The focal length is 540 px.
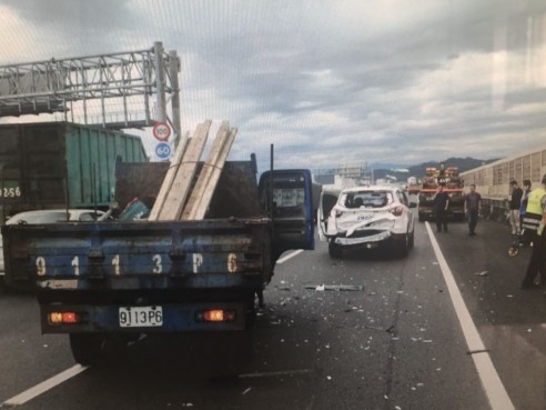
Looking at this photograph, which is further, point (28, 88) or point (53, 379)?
point (28, 88)

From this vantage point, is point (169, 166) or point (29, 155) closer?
point (169, 166)

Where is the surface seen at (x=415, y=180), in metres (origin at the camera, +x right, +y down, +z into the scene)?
(10.75, -1.84, 40.84)

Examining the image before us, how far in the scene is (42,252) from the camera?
14.6 ft

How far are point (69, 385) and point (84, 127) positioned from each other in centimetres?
1090

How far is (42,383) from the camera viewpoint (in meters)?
4.90

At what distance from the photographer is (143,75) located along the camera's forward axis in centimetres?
2340

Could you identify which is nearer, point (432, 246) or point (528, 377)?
point (528, 377)

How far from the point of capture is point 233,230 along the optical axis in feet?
14.3

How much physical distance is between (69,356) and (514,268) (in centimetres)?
880

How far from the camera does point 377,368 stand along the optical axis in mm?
5020

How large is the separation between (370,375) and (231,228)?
6.09 feet

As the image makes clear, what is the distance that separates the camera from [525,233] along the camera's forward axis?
33.8 feet

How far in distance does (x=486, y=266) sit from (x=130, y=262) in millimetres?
9072

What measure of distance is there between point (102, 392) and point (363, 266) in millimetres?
8198

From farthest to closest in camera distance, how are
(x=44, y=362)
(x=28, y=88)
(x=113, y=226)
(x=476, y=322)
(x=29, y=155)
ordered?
(x=28, y=88) → (x=29, y=155) → (x=476, y=322) → (x=44, y=362) → (x=113, y=226)

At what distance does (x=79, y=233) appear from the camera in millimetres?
4457

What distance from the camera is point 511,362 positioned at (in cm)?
507

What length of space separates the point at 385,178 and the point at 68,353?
30330 millimetres

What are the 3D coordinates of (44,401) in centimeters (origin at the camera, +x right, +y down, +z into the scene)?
(-186, 160, 445)

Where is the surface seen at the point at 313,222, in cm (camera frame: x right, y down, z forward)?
(48, 21, 646)

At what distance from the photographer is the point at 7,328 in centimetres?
713

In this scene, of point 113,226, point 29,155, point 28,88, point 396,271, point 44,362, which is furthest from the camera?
point 28,88
